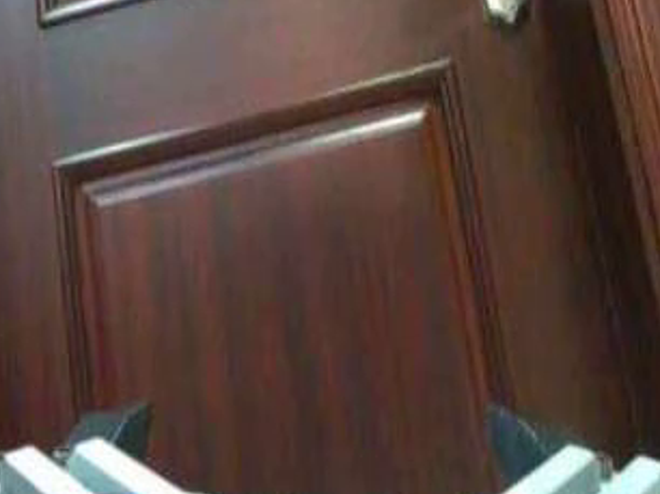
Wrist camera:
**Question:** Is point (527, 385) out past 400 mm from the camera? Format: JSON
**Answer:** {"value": true}

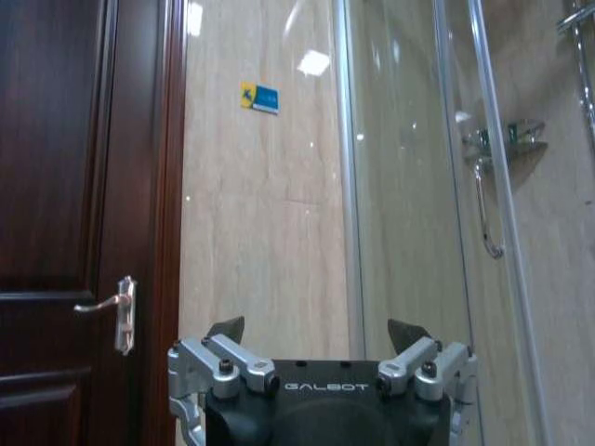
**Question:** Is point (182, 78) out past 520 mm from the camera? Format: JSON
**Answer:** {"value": true}

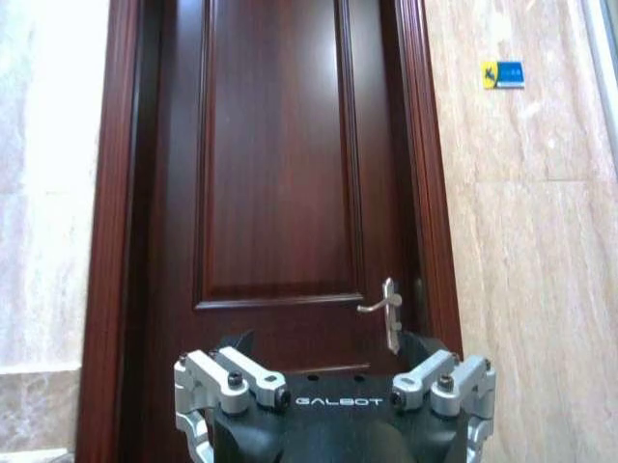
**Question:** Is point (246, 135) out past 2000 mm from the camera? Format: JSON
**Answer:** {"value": false}

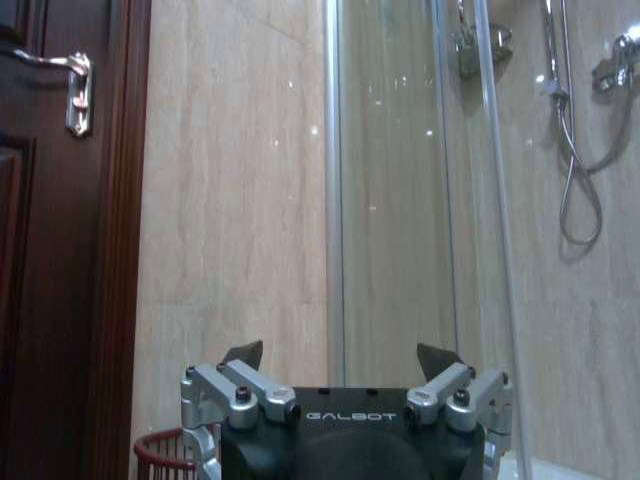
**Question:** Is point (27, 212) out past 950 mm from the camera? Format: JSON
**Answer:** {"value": false}

